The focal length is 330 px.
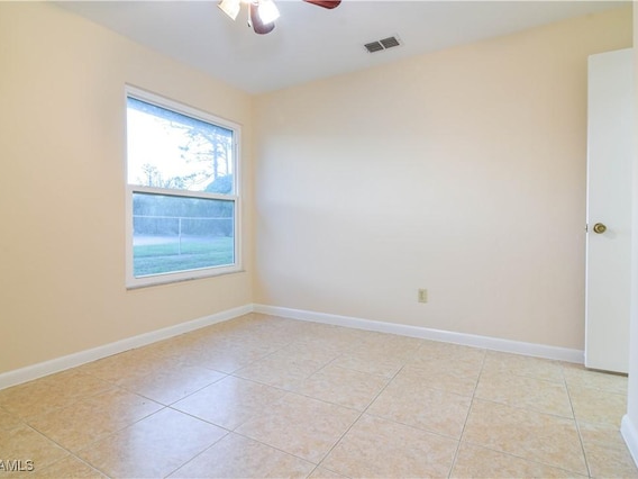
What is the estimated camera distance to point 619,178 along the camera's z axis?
2223 mm

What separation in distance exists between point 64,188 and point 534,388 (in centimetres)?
338

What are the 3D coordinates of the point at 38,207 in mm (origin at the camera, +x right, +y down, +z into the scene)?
(-1864, -213, 2199)

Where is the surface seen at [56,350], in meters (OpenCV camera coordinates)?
(-1.82, 0.77, 2.29)

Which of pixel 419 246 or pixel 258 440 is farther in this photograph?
pixel 419 246

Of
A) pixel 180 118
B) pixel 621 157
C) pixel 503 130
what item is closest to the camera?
pixel 621 157

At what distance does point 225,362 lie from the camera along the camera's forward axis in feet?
8.08

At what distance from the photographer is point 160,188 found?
2958 millimetres

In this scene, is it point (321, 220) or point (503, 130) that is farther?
point (321, 220)

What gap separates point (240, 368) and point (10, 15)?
8.84 feet

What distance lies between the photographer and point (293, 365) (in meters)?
2.41

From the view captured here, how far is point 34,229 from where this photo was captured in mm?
2181

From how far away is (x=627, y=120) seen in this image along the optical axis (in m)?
2.21

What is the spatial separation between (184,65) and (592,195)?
3.47 meters

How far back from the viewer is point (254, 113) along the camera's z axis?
3890 mm

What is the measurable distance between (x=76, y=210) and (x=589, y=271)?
3.61m

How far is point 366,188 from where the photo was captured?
3238 millimetres

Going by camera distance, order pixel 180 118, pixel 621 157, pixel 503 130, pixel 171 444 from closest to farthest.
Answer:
pixel 171 444 → pixel 621 157 → pixel 503 130 → pixel 180 118

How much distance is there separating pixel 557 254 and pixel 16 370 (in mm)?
3795

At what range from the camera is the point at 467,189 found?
280cm

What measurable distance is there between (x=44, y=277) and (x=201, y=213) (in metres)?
1.44

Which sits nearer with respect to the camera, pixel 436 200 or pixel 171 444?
pixel 171 444

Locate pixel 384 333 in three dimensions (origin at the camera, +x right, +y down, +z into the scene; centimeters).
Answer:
(62, 88, 314)
